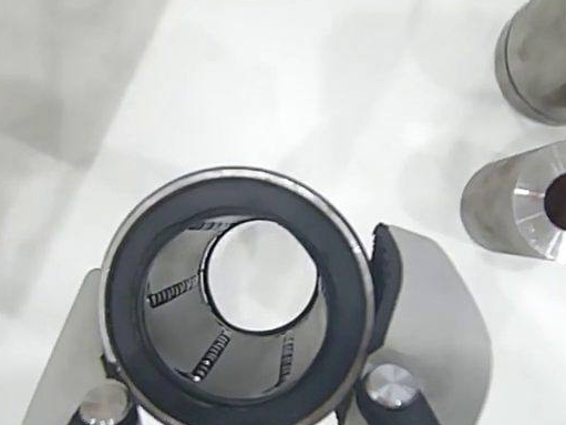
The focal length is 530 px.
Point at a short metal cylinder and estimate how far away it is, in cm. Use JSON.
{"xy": [556, 202], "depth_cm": 16.1}
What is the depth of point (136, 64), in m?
0.218
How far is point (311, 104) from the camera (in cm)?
21.3
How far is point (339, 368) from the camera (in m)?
0.092
